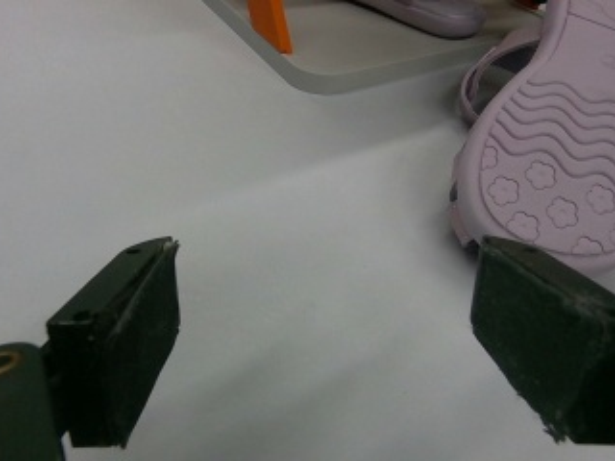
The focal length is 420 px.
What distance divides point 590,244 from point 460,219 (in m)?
0.042

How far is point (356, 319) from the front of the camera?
14.2 centimetres

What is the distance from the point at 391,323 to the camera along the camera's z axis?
0.143 meters

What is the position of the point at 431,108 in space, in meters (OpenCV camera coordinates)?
(0.071, -0.070, 0.241)

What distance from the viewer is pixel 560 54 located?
0.170m

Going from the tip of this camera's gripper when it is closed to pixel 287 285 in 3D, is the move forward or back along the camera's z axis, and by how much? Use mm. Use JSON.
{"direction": "forward", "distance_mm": 35}

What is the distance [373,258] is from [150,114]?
0.427 ft

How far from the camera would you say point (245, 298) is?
0.465 feet

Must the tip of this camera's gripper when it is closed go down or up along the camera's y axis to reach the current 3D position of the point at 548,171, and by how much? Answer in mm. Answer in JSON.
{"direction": "up", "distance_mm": 27}

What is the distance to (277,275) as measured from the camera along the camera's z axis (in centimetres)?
15.0

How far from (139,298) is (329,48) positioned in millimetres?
228

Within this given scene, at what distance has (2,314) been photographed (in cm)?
12.5

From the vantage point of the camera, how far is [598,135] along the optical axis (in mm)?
152

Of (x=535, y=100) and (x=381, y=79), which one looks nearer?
(x=535, y=100)

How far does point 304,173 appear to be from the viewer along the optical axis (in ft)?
0.620

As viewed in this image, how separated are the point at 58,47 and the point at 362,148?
18.5cm

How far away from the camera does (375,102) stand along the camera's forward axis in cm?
23.7

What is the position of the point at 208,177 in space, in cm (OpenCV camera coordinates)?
(-4.3, -2.3, 17.8)

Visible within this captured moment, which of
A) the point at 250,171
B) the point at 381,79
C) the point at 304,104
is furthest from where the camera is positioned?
the point at 381,79

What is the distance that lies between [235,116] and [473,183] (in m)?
0.122

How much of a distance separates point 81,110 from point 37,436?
189mm

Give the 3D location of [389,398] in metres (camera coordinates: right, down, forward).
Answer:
(0.024, 0.050, 0.125)

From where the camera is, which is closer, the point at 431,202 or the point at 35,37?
the point at 431,202

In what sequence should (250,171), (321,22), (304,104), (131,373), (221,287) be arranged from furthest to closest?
(321,22), (304,104), (250,171), (221,287), (131,373)

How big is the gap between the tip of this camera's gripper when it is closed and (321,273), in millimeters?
41

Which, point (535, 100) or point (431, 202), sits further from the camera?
point (431, 202)

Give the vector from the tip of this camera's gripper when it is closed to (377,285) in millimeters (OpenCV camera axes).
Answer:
(19, 14, 40)
